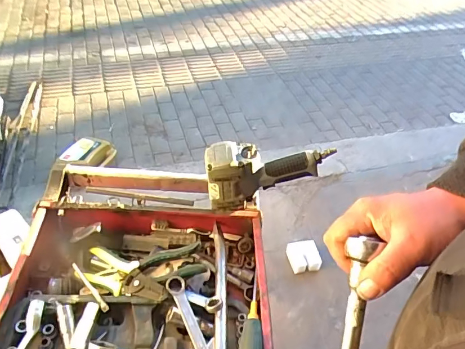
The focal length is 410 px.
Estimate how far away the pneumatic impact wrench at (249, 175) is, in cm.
71.4
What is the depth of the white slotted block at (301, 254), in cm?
159.5
